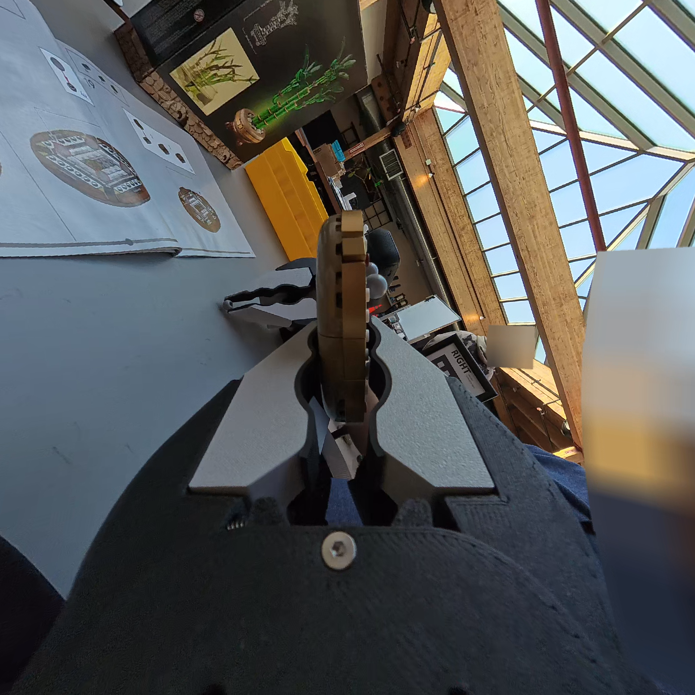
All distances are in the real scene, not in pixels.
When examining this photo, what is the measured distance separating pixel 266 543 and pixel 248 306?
0.27m

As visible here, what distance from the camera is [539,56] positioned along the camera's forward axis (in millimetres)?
4799

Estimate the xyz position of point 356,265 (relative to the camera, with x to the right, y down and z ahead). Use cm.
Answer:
(0.3, -2.9, 10.2)

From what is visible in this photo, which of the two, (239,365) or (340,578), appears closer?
(340,578)

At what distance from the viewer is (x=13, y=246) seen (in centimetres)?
14.2

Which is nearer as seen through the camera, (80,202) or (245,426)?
(245,426)

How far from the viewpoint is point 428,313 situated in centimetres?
350.3

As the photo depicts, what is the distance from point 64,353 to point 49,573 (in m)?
0.09

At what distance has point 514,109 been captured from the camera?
12.337ft

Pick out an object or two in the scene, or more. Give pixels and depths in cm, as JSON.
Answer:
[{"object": "dark set box", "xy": [263, 75], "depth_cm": 37.0}, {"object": "yellow bin", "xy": [286, 203], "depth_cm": 59.4}]

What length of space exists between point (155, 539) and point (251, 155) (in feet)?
1.89

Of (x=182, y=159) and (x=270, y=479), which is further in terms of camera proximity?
(x=182, y=159)

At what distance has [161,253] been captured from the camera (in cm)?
24.5

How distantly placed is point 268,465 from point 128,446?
135 mm

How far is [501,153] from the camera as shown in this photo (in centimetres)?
390.8

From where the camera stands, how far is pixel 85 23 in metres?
0.28

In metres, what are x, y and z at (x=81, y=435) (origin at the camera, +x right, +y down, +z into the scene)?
(-0.126, 0.042, 0.139)

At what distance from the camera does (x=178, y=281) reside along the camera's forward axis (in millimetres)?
251
